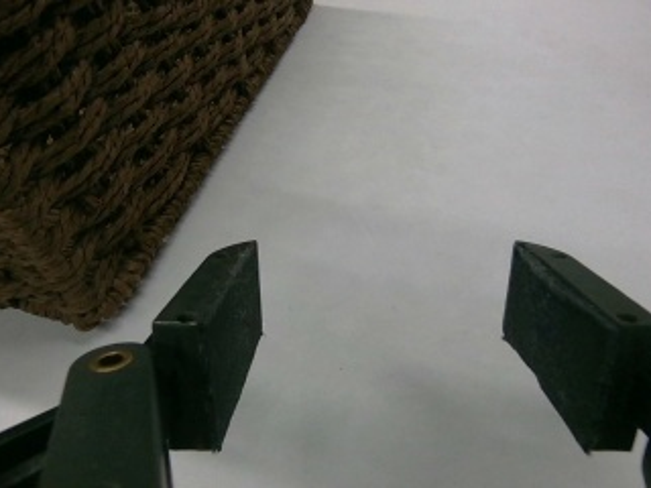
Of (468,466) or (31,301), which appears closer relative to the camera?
(468,466)

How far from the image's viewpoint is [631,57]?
237mm

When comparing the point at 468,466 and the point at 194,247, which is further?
the point at 194,247

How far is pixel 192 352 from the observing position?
68mm

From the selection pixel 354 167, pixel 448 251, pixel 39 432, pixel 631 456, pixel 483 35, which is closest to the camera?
pixel 39 432

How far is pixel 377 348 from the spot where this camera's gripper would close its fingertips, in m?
0.034

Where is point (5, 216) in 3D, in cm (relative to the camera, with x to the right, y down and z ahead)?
(-7.1, -0.6, 10.1)

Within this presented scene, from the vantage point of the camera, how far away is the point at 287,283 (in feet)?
0.496

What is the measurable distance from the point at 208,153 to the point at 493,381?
0.135 m

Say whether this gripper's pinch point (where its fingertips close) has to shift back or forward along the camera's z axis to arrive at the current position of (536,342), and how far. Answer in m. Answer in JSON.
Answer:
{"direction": "back", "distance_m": 0.027}

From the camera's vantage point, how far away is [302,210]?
172mm

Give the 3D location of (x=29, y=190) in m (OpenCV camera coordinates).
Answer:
(-0.070, -0.013, 0.107)

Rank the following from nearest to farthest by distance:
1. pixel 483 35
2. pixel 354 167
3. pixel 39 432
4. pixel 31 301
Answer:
pixel 39 432 → pixel 31 301 → pixel 354 167 → pixel 483 35

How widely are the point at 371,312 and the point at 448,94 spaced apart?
133 mm

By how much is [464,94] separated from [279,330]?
0.155m

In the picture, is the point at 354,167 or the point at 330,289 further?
the point at 354,167

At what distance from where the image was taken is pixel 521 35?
25.7cm

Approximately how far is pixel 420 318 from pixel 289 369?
4.4cm

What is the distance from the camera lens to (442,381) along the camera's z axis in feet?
0.416

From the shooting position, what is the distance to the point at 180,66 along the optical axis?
0.155 meters

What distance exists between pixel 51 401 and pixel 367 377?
0.090 metres

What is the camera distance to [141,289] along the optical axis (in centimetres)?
15.1

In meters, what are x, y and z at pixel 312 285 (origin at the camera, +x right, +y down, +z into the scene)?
(-0.004, 0.014, 0.150)

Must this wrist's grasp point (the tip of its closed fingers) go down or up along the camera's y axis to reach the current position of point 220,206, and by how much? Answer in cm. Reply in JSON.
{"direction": "up", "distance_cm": 2.1}

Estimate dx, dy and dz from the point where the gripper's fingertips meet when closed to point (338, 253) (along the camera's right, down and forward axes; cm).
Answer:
(-1.0, -0.3, 4.6)

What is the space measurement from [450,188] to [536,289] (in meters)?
0.098

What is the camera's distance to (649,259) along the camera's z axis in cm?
15.0
